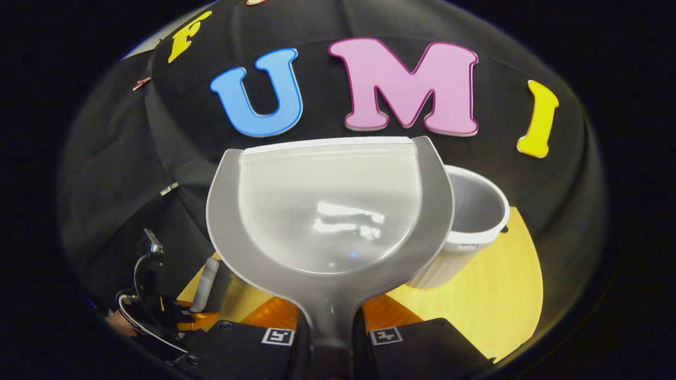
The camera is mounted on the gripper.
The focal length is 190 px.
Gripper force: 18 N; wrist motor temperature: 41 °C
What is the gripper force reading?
18 N
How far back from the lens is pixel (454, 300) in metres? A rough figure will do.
~0.29m
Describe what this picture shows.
A fisheye view of a gripper holding a grey dustpan-like scoop in front of a white bin, with colourful letters on a black cloth behind.
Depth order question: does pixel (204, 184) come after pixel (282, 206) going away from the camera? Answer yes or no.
Yes
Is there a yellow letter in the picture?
Yes, there is.
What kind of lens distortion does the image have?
Strong fisheye distortion with dark edges.
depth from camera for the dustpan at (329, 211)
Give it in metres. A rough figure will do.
~0.15m
